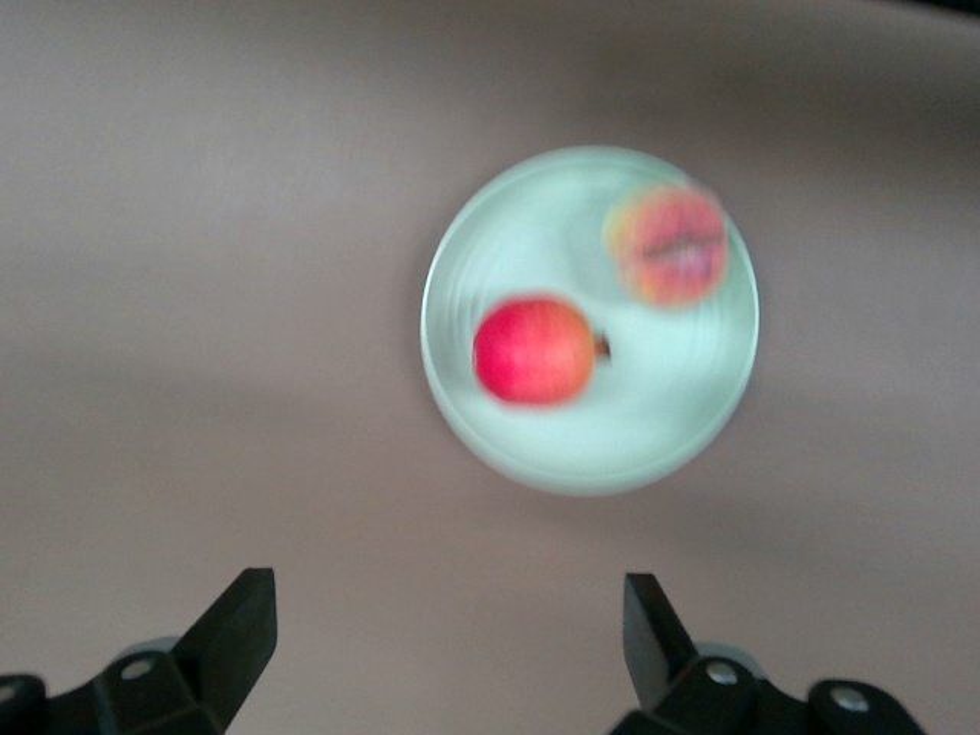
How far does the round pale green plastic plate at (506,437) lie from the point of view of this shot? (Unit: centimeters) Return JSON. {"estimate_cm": 42.7}
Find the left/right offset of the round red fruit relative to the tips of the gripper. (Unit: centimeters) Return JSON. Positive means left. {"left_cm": -3.6}
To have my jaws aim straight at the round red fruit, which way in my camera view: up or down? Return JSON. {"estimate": "up"}
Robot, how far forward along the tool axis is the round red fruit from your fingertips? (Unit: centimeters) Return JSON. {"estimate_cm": 20.7}
